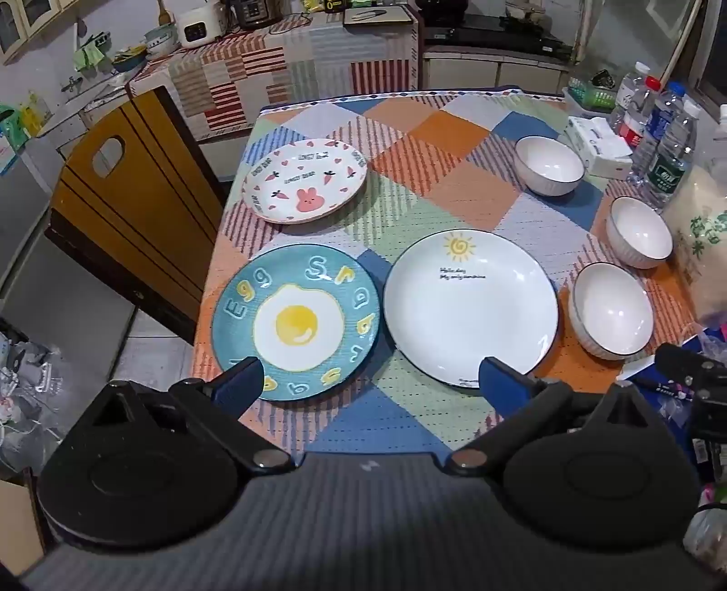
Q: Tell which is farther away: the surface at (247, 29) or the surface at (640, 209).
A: the surface at (247, 29)
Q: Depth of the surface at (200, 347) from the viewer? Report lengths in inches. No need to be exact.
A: 15 in
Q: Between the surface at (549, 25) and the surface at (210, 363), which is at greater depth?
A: the surface at (549, 25)
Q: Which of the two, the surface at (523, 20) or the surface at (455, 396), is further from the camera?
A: the surface at (523, 20)
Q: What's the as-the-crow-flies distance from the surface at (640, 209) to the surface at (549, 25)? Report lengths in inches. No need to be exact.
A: 62 in
